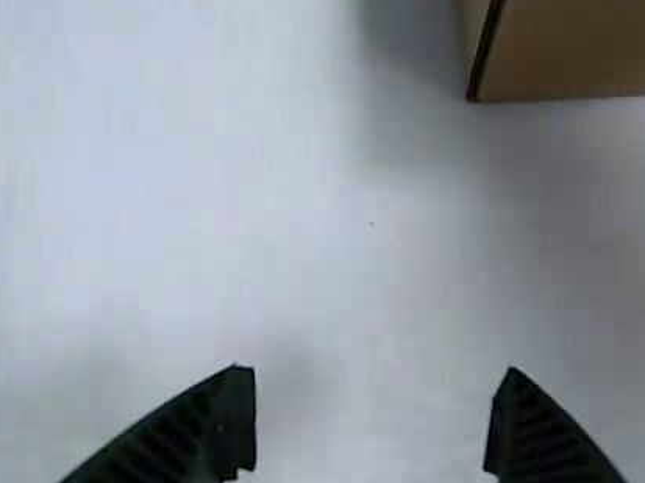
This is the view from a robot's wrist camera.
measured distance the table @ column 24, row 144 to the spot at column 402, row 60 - 11.2 cm.
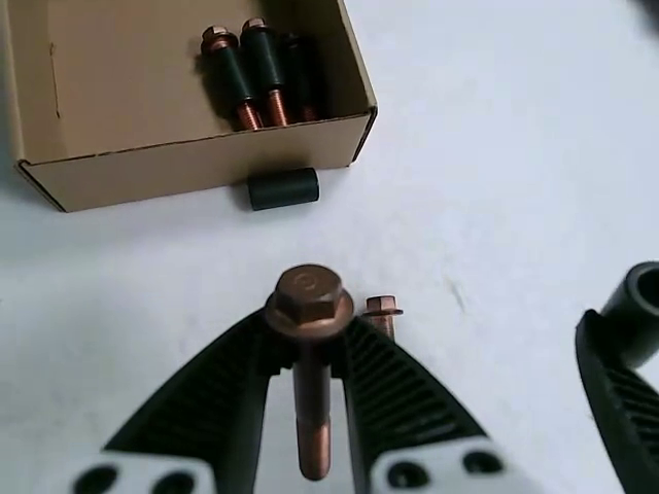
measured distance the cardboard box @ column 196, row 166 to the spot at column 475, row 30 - 25.0 cm.
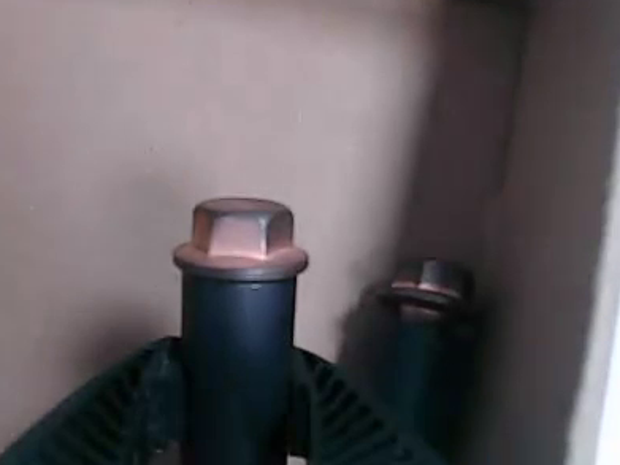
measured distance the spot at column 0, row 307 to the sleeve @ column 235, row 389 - 9.6 cm.
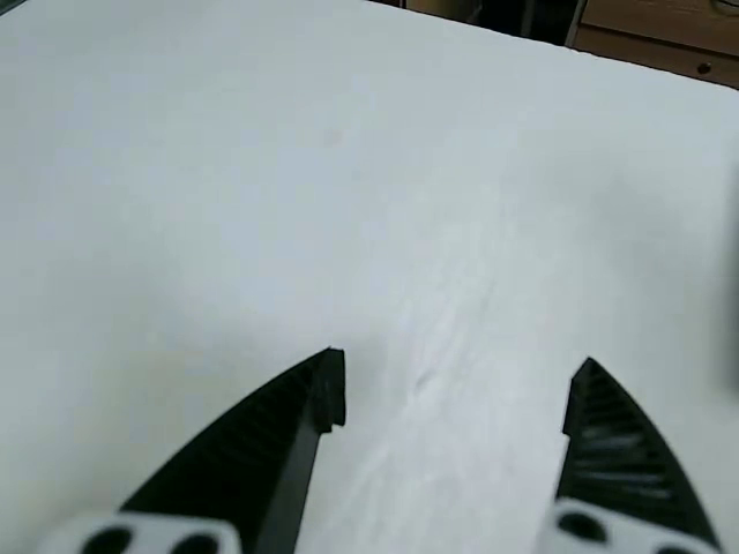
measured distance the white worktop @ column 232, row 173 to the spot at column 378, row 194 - 7.9 cm.
